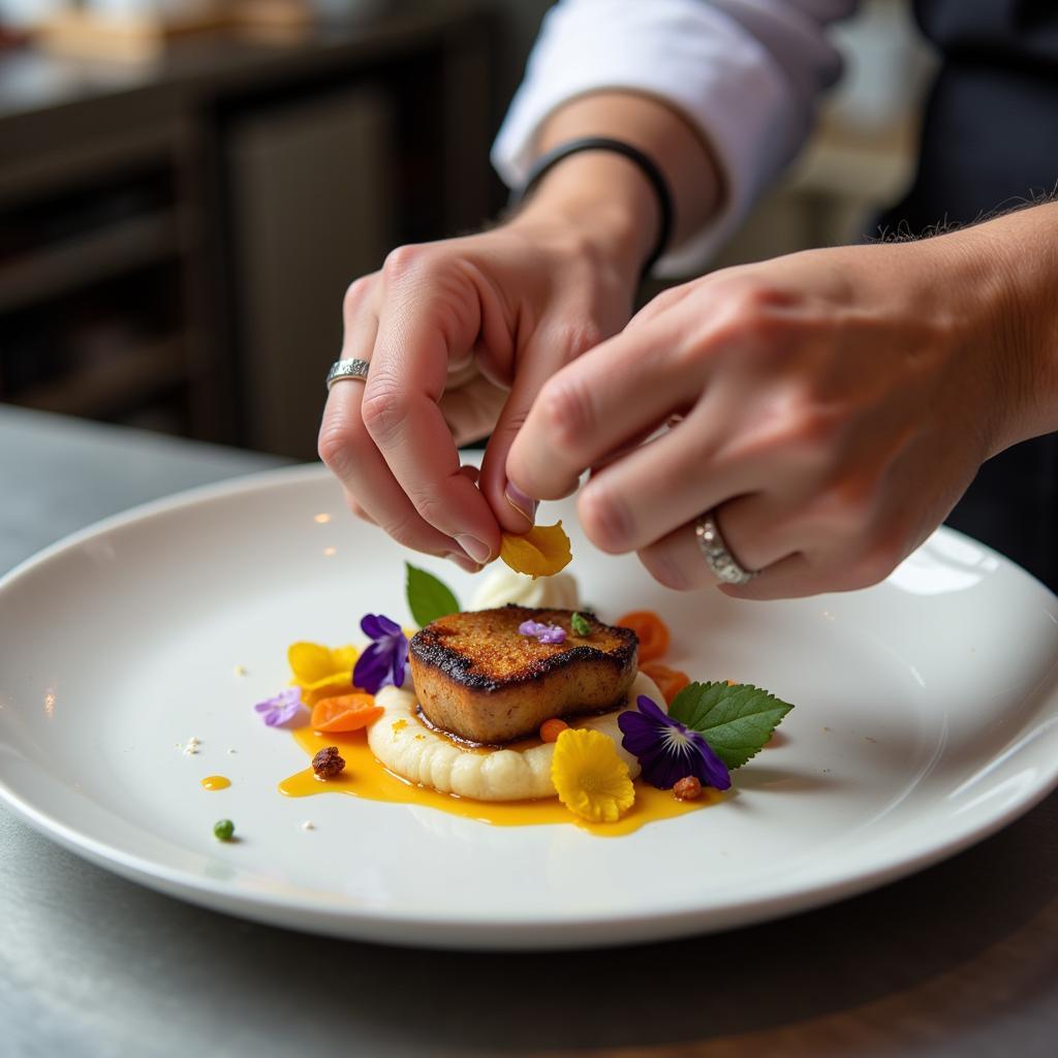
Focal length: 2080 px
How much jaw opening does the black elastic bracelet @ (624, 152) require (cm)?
5.2cm.
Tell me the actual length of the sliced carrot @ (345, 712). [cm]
2.1cm.
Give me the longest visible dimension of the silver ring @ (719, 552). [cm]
2.0cm.
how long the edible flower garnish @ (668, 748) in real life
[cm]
3.7cm.
